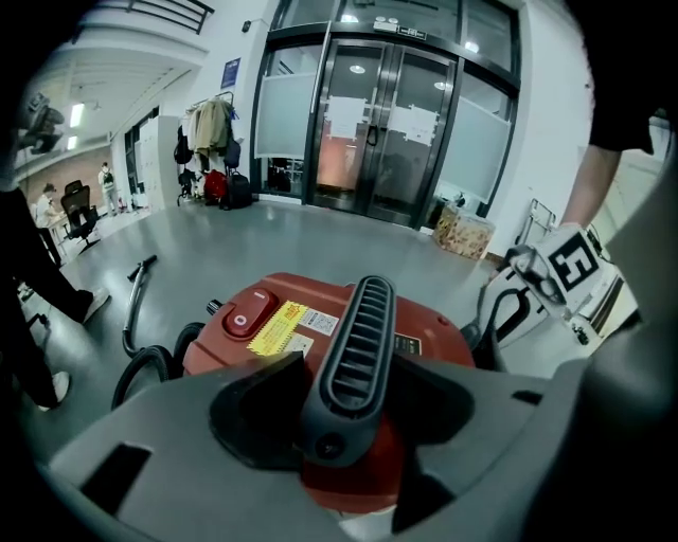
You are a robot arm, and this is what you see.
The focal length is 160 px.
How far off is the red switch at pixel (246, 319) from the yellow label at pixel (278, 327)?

The actual distance between the yellow label at pixel (278, 327) and the red switch at pixel (246, 319) is close to 3 centimeters.

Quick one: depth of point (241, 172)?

Seen from the camera, point (241, 172) lies at a depth of 195 centimeters.

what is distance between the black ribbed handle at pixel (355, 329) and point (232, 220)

Taking depth into account, the black ribbed handle at pixel (355, 329) and point (232, 220) are 191 centimeters apart.

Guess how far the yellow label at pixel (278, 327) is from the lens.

The distance from the camera to the yellow label at pixel (278, 327) is 13 centimeters.

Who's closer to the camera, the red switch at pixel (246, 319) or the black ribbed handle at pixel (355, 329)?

In the depth comparison of the red switch at pixel (246, 319) and the black ribbed handle at pixel (355, 329), the closer one is the black ribbed handle.

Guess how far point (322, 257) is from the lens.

The distance from the camera to point (322, 257) is 115 centimeters.

